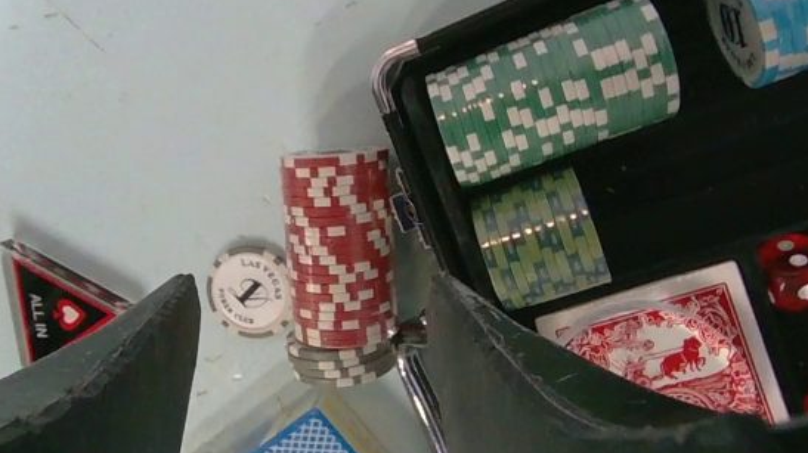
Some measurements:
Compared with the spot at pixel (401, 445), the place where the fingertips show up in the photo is higher.
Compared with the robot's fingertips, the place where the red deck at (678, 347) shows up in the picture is lower.
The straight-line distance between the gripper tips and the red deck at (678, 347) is 5.3 in.
